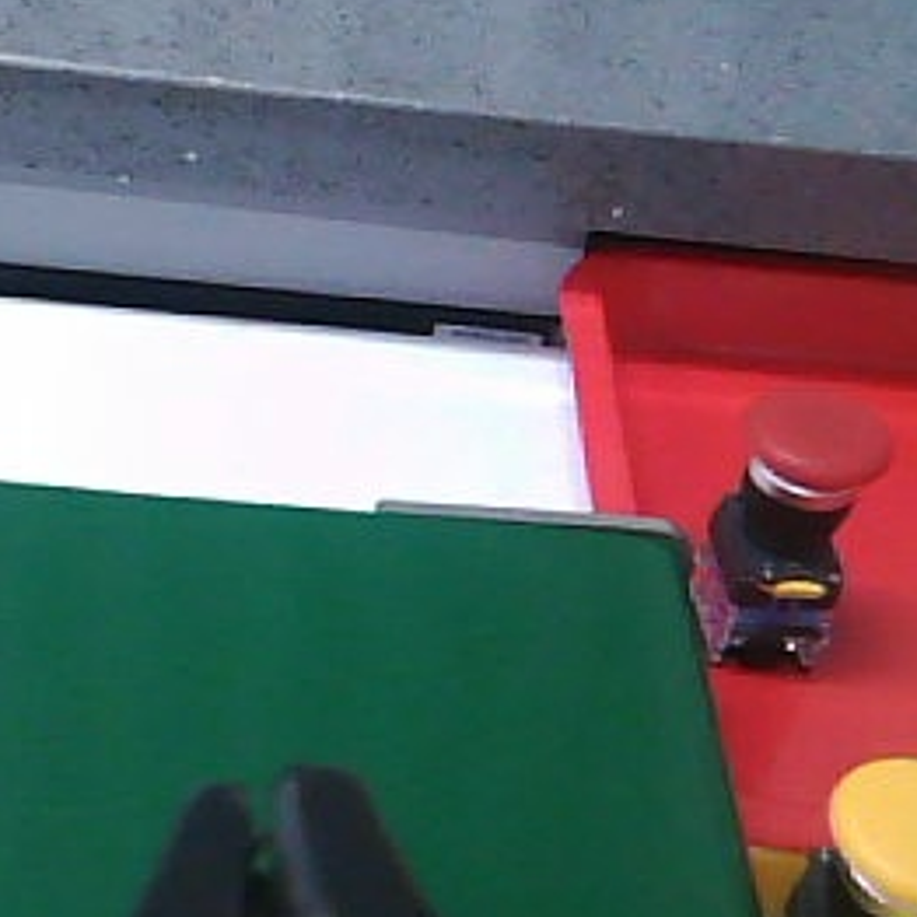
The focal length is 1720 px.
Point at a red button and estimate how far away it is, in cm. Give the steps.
Location: (820, 439)
Edges: (750, 441), (890, 441)
Apparent size = 890 - 750 = 140 px
Real size ≈ 3.6 cm
Depth = focal length * real size / apparent size = 1720 * 3.6 / 140 = 44.2 cm
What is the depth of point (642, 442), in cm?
56.2
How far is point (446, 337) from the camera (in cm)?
60.5
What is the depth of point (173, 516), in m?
0.41
